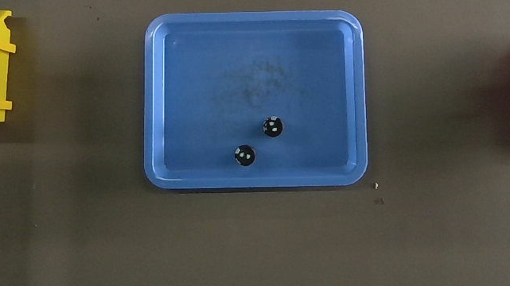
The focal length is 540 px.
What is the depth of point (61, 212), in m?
0.831
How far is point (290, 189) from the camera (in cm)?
83.4
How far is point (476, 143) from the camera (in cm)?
84.2
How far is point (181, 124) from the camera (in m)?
0.844
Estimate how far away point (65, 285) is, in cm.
81.6
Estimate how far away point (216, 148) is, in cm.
84.3
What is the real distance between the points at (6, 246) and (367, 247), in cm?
54.0
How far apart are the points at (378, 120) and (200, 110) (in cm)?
27.6
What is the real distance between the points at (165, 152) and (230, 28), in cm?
21.7
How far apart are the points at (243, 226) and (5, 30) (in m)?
0.469
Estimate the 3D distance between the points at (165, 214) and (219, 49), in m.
0.267
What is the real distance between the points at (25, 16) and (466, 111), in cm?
70.8
